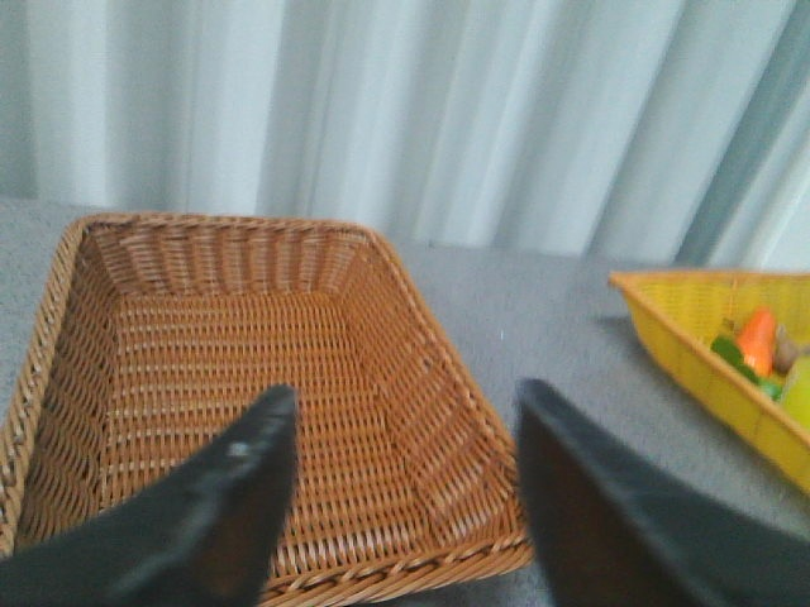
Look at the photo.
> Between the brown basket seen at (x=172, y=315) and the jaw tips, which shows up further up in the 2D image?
The brown basket seen at (x=172, y=315).
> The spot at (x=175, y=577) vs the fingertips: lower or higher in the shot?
Lower.
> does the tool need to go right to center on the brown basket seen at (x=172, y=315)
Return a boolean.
False
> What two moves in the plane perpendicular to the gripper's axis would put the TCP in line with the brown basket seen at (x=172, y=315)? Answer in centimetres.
Left by 16.5cm; down by 11.3cm.
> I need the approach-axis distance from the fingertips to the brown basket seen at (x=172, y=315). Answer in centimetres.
32.3cm.
